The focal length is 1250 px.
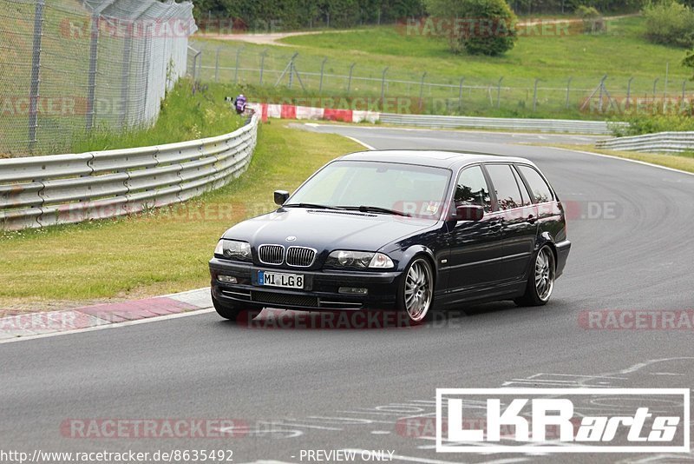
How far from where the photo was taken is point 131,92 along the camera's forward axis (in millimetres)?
20453

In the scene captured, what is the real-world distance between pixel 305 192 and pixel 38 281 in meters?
2.64

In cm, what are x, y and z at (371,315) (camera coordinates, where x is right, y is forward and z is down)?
(21, 1060, 71)

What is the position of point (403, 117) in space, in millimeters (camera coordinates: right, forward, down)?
(3011, 66188, -6045)

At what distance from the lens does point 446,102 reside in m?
74.2

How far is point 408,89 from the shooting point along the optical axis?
254 feet

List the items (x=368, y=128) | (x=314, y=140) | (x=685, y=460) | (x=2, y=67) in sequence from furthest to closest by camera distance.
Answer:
(x=368, y=128), (x=314, y=140), (x=2, y=67), (x=685, y=460)

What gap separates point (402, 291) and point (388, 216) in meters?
0.92

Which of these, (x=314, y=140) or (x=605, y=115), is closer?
(x=314, y=140)

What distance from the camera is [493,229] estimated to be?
37.5ft

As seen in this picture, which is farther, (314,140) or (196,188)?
(314,140)

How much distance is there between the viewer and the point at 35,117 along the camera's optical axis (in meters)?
16.1

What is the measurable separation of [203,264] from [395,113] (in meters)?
56.2

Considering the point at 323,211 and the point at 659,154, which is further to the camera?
the point at 659,154

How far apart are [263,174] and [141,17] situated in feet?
20.5

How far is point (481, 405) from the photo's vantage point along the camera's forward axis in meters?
7.38

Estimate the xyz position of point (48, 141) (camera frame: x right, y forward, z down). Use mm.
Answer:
(-4049, 16922, -1228)

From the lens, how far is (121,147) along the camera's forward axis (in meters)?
19.3

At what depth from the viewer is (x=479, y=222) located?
11273 millimetres

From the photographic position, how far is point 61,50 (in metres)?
16.9

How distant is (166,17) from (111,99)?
4.44m

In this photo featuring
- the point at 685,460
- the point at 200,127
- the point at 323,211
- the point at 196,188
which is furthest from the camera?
the point at 200,127

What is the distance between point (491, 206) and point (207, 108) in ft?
72.3
